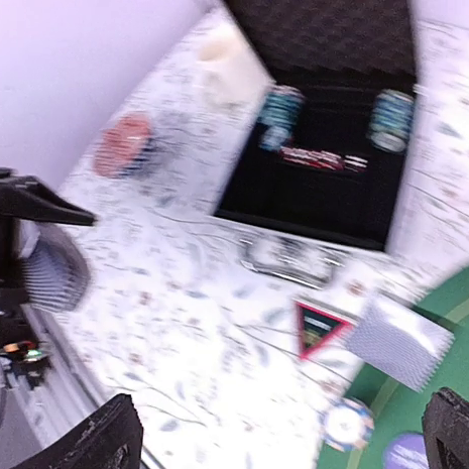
- Which way is the dark triangular marker, left or right of the gripper jaws?
a) left
b) right
- b)
- How far in front of the end effector tip, along its axis, is the dark triangular marker?
a) 20.0 cm
b) 13.7 cm
c) 29.2 cm
d) 9.4 cm
- a)
